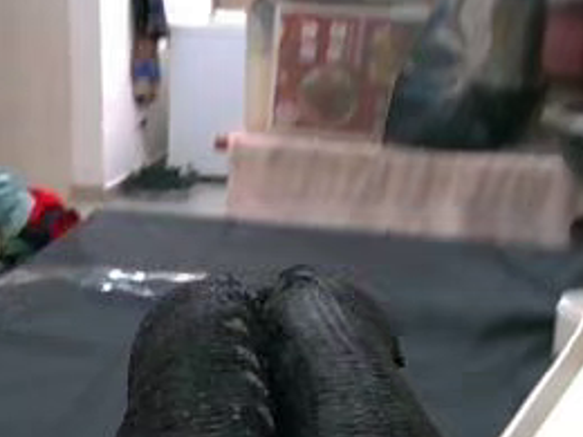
Prompt: How much distance separates the camera from pixel [380, 433] in mm? Roughly is fine.
Response: 69 millimeters.

Prompt: Estimate the distance between the camera and pixel [348, 348]. In mm, please. Roughly is fine.
Response: 82 millimeters.

Prompt: In terms of distance from the camera, does pixel [205, 417] exceed pixel [539, 32]? Return a boolean.
Response: False

Prompt: From this vantage point, how far off is pixel [489, 113] in mm? Roughly is fine.
Response: 1223 millimeters.

